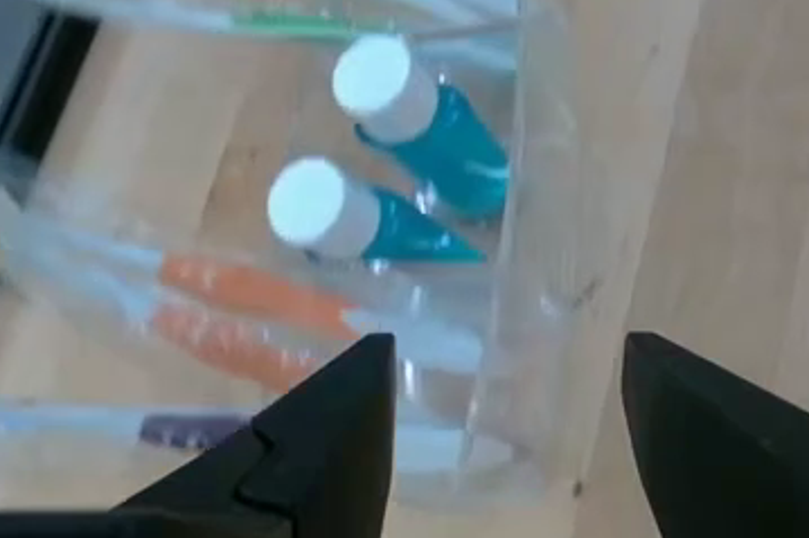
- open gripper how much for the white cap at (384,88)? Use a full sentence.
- The real-world width of the white cap at (384,88) is close to 2.9 centimetres.
